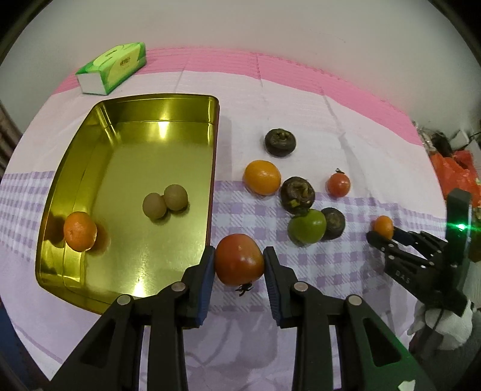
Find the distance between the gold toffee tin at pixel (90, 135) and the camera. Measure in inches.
6.9
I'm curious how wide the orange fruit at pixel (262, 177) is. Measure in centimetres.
4.0
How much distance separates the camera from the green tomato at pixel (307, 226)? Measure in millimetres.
171
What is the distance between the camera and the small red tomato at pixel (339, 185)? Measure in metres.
0.210
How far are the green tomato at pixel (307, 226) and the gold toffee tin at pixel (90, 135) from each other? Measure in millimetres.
287
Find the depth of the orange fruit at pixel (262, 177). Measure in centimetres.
18.6
